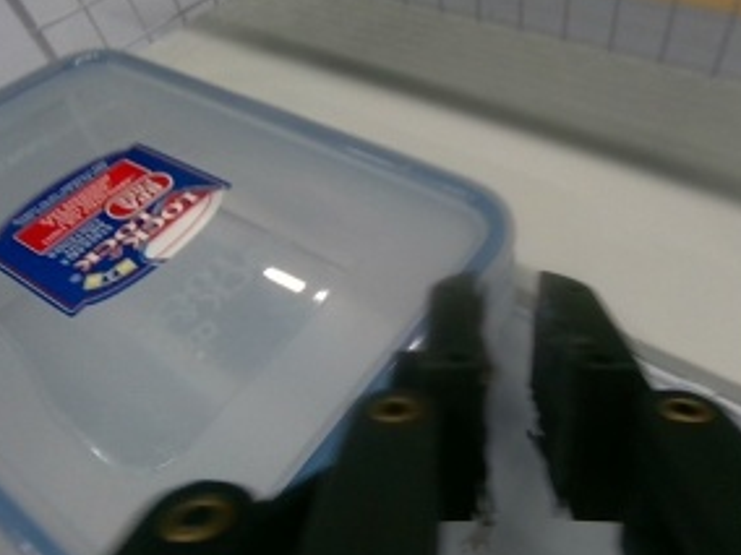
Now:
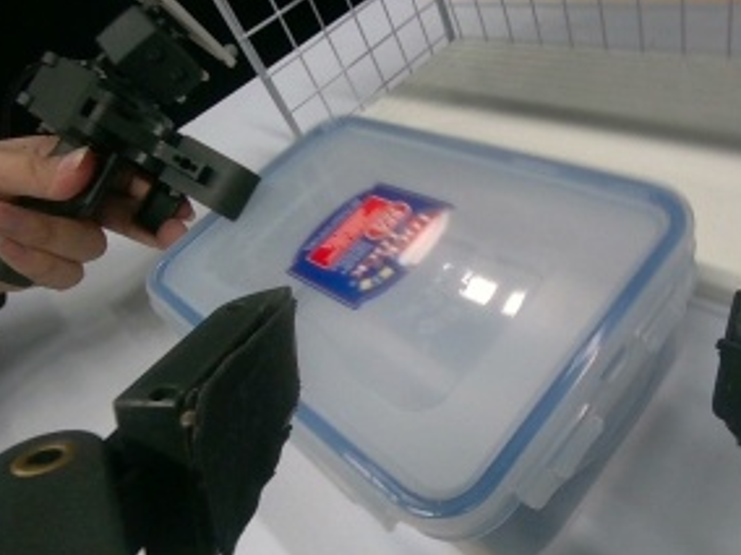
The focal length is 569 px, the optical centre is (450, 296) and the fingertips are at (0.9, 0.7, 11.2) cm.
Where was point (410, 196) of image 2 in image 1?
[177, 167]
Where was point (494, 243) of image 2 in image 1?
[289, 230]
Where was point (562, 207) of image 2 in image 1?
[371, 194]
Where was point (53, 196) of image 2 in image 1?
out of view
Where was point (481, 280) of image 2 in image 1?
[271, 271]
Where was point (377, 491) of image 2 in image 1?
out of view
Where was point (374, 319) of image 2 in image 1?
[104, 326]
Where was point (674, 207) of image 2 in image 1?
[494, 210]
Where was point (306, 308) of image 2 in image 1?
[0, 312]
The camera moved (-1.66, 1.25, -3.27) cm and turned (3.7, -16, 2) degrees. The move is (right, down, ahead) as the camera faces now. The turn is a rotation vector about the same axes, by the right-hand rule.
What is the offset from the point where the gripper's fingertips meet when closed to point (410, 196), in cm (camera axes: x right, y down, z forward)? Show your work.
Match in image 1: (177, 167)
Lens distortion: small
With the camera's turn undone = (177, 167) rotated by (-3.7, 16, -2) degrees = (352, 221)
Disparity in x = 352 - 410 = -58 px
Pixels from centre = 352 - 450 = -98 px
Depth = (focal length * move right - pixels from centre * move ahead) / disparity = (569 * (-1.66) - (-98) * (-3.27)) / (-58) = (-944.54 - 320.46) / (-58) = -1265 / (-58) = 21.8 cm
Right of the camera = (x - centre x) * depth / focal length = (410 - 450) * 21.8 / 569 = -1.5 cm
Down from the camera = (y - centre y) * depth / focal length = (196 - 296) * 21.8 / 569 = -3.8 cm
From the fingertips = (right, down, depth) - fingertips = (-1.5, -3.8, 21.8) - (0.9, 0.7, 11.2) = (-2.4, -4.5, 10.6) cm
Between the fingers? no
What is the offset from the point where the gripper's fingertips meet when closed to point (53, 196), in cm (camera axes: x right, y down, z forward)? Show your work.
Match in image 1: out of view, so can't triangulate
Depth ~ 26.3 cm
Right of the camera ~ -18.5 cm
Down from the camera ~ -4.7 cm
From the fingertips = (right, down, depth) - fingertips = (-18.5, -4.7, 26.3) - (0.9, 0.7, 11.2) = (-19.4, -5.4, 15.1) cm
Between the fingers? no
